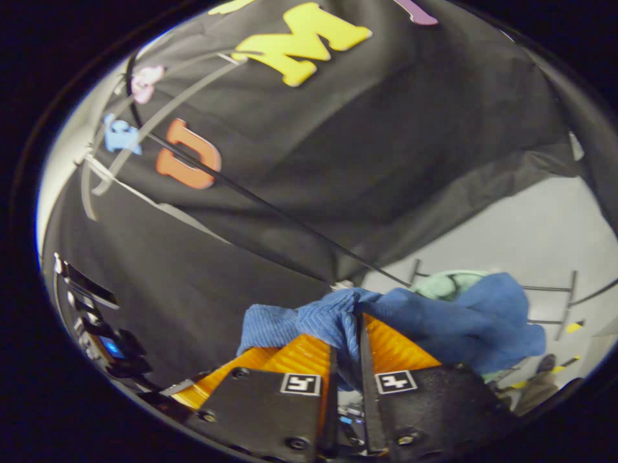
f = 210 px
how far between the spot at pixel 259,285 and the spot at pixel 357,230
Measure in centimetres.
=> The Euclidean distance from the spot at pixel 259,285 to the spot at pixel 357,230 measures 49.5 centimetres.
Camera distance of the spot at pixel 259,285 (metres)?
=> The z-distance from the camera to the spot at pixel 259,285 is 0.851 metres.
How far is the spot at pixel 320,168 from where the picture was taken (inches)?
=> The camera is separated from the spot at pixel 320,168 by 23.8 inches.
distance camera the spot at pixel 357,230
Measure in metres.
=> Looking through the camera, the spot at pixel 357,230 is about 0.837 metres away.
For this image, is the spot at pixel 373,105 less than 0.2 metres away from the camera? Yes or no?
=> No.
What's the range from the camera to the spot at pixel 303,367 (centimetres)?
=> The spot at pixel 303,367 has a depth from the camera of 8.0 centimetres.
